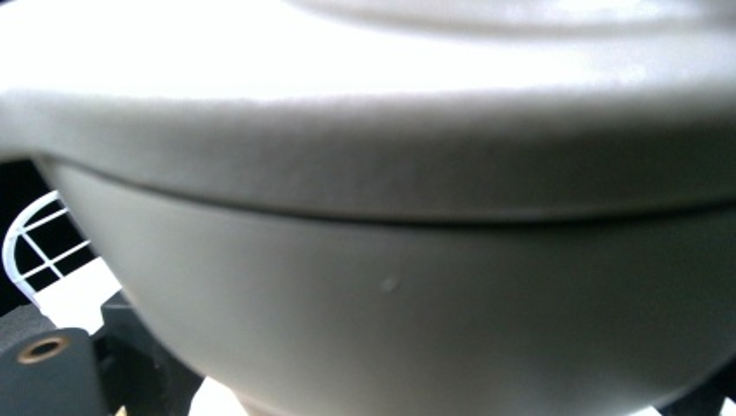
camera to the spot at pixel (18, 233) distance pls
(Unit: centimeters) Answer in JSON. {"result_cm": 21.0}
